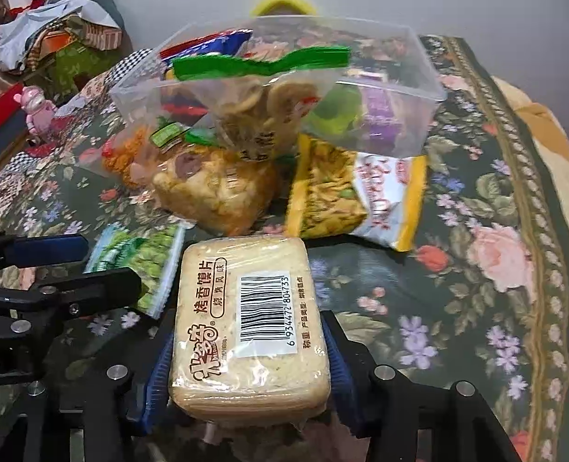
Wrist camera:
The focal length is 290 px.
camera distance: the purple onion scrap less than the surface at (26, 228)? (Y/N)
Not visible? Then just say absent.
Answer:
absent
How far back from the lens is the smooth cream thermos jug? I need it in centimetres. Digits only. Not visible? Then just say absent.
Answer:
absent
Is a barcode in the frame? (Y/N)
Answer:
Y
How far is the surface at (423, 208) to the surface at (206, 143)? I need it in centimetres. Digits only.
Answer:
14.7
